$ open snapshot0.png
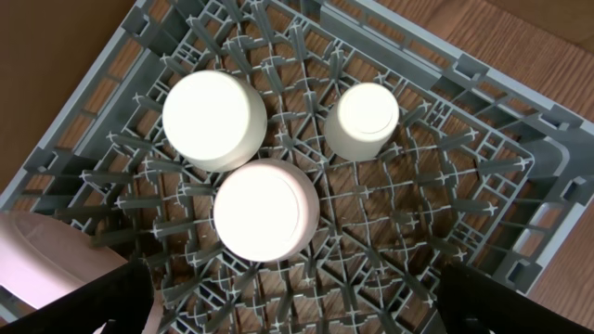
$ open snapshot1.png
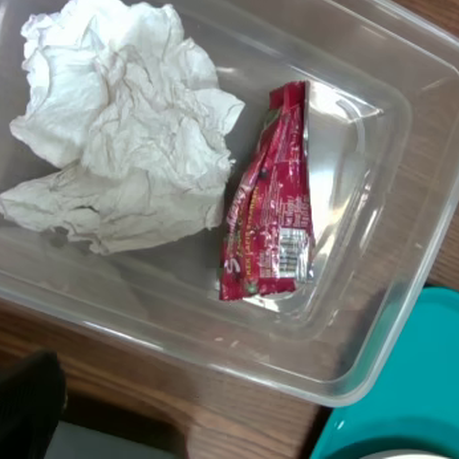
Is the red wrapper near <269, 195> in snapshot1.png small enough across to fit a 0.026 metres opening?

No

